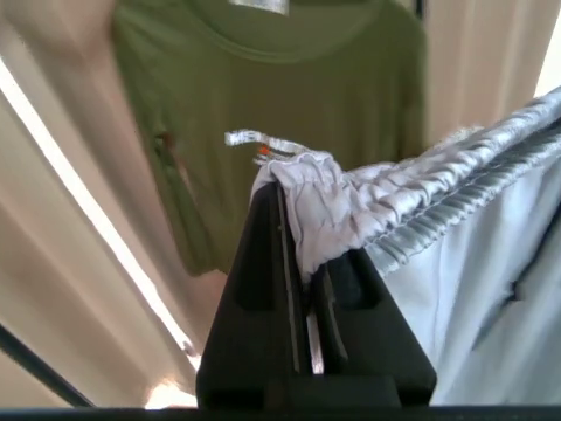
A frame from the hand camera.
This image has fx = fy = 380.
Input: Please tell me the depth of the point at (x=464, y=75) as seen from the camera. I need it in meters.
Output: Maybe 1.017 meters.
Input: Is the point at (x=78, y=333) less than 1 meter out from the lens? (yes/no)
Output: Yes.
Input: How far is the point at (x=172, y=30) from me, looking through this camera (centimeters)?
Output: The point at (x=172, y=30) sits about 45.0 centimeters away.
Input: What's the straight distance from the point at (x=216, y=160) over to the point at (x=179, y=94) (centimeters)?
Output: Somewhere around 11.1 centimeters.
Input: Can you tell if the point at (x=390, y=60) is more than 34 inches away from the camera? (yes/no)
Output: No.
